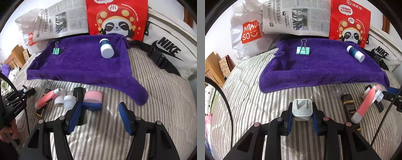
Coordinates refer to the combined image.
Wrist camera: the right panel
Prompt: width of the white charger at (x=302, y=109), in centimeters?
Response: approx. 2.7 cm

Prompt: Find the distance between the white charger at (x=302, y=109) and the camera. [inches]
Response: approx. 3.7 in

